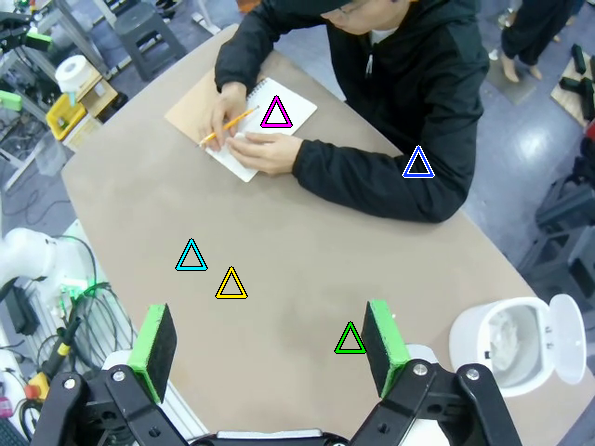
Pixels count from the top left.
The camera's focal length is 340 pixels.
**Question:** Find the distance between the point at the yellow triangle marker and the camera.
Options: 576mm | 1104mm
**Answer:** 576mm

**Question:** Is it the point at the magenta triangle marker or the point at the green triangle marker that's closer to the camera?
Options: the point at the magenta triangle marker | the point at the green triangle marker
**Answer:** the point at the green triangle marker

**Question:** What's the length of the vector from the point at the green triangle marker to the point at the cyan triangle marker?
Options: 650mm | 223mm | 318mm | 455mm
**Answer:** 318mm

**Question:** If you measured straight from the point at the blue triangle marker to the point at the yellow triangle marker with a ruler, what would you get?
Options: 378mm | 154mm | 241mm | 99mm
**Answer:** 378mm

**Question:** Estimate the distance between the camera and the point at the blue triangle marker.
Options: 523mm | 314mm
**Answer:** 523mm

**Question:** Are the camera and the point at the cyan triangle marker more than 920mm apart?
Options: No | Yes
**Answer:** No

